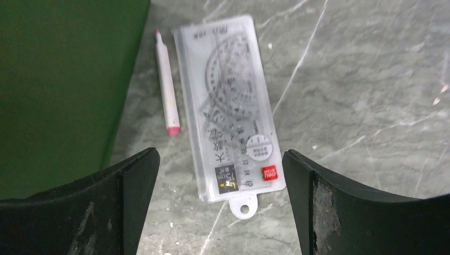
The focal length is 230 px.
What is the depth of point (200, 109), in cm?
23.0
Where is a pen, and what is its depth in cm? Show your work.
Location: (169, 103)
Edges: (157, 29), (174, 135)
Size in the image = √((174 - 157)² + (135 - 29)²) = 107 px
True size ≈ 11.5 cm
Distance from the camera = focal length · true size / size in the image = 230 · 11.5 / 107 = 24.7 cm
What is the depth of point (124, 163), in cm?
11.7
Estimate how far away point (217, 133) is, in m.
0.23
